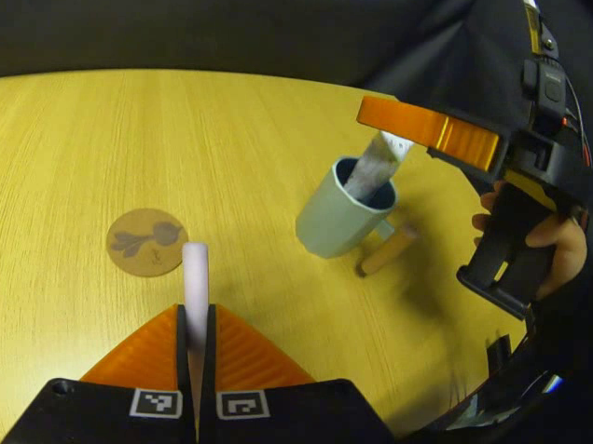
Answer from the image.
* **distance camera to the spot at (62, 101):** 0.38 m.
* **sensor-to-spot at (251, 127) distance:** 0.52 m.
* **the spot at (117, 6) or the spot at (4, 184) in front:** The spot at (4, 184).
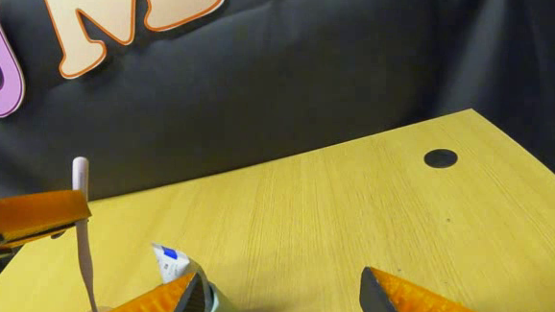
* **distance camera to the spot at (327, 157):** 0.55 m.
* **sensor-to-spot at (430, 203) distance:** 0.36 m.
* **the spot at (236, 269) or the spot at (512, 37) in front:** The spot at (236, 269).
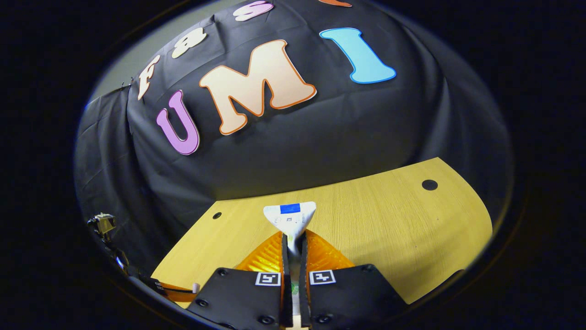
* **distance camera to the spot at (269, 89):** 0.40 m.
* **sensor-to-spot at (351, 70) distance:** 0.34 m.
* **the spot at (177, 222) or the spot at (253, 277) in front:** The spot at (253, 277).
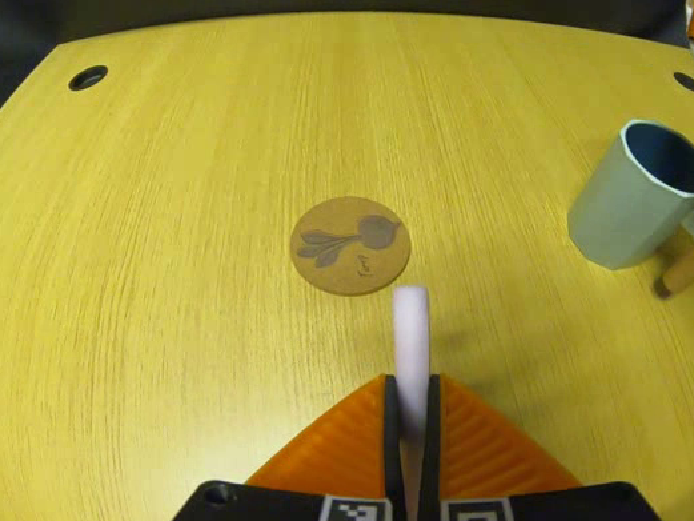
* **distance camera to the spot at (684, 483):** 0.21 m.
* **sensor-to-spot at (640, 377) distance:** 0.26 m.
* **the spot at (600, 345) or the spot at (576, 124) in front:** The spot at (600, 345).
